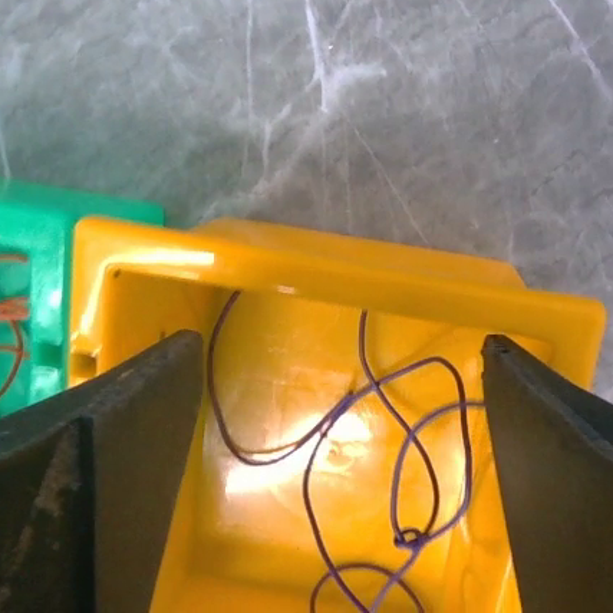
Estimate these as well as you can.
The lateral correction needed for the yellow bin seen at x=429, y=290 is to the right.
